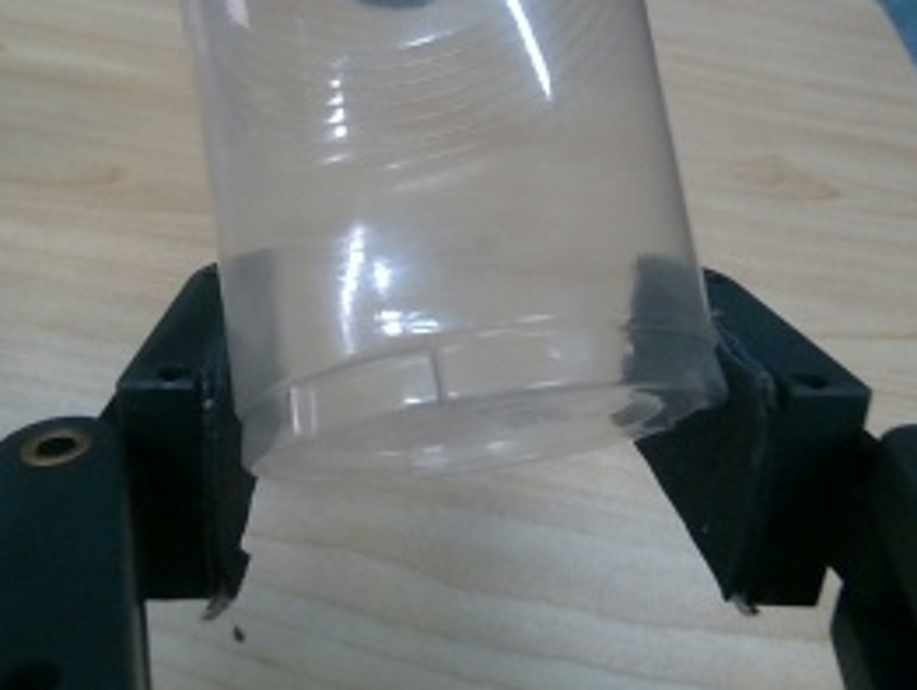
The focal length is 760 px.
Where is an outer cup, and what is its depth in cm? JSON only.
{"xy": [467, 313], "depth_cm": 6.9}
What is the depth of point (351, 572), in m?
0.17
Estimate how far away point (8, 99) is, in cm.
28.1
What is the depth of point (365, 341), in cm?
7.0
